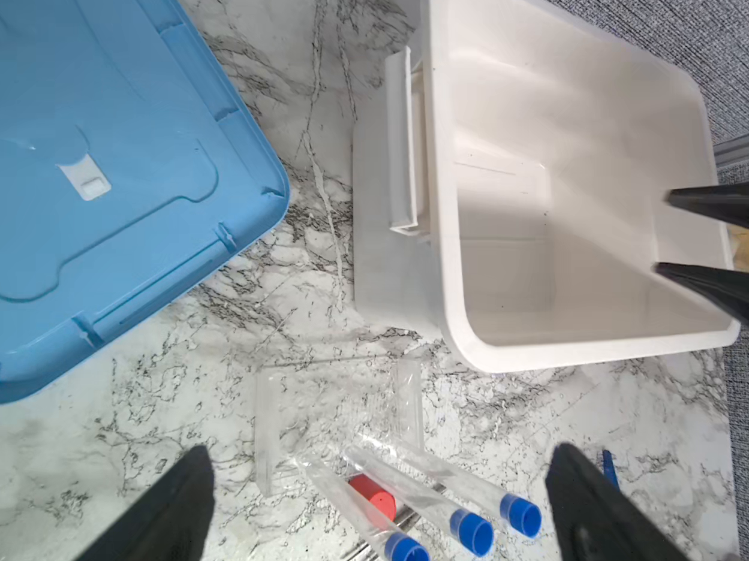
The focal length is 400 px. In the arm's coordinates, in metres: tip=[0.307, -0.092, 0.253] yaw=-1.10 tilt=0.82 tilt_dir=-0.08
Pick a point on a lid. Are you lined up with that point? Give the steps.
Lid: at (4, 119)
Where the gripper would land if it went straight down: (215, 375)
Gap right in the picture ≈ -0.142 m
Gap up in the picture ≈ 0.159 m
Picture right, in the arm's axes = (cos(yaw), sin(yaw)) = (cos(-1.10), sin(-1.10)) = (0.454, -0.891)
Picture up, in the arm's axes = (-sin(yaw), cos(yaw)) = (0.891, 0.454)
Move = gap right * picture right + gap up * picture up = -0.142 * (0.454, -0.891) + 0.159 * (0.891, 0.454) = (0.077, 0.199) m
Target = tip + move = (0.307, -0.092) + (0.077, 0.199) = (0.384, 0.107) m
Distance to move = sqrt(0.077^2 + 0.199^2) = 0.213 m
Lined up (within 0.02 m)? 0.213 >= 0.02, so no
